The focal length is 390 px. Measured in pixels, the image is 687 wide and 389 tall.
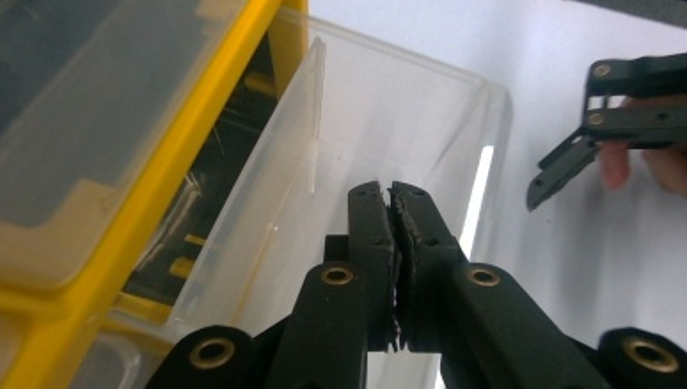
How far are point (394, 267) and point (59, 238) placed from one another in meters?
0.074

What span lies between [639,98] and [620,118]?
22mm

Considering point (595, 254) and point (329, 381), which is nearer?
point (329, 381)

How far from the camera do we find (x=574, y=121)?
10.43 inches

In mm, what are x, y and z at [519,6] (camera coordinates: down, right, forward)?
(-153, 143, 306)

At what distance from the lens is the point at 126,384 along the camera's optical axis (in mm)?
104

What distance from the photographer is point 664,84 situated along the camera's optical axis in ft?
0.522

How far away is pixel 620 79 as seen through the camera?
161 millimetres

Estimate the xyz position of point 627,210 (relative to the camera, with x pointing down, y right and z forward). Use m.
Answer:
(0.010, 0.182, 0.241)

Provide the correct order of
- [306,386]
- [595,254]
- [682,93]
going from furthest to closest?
[595,254] → [682,93] → [306,386]

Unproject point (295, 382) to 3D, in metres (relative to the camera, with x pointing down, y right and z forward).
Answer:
(0.024, -0.006, 0.049)

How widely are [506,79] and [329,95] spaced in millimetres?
156

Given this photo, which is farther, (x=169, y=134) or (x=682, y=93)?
(x=682, y=93)

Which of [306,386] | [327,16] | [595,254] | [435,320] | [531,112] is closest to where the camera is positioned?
[306,386]

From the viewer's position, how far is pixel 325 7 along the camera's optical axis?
29.3 cm

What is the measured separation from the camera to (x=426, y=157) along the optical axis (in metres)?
0.209

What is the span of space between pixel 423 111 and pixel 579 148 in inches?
2.75

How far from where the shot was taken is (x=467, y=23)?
29.5 centimetres

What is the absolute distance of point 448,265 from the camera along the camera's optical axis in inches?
2.96

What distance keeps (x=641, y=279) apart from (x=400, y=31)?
22.9cm

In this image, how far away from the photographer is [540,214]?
23.6cm

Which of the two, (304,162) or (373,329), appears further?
(304,162)

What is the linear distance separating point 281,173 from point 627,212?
0.218 metres
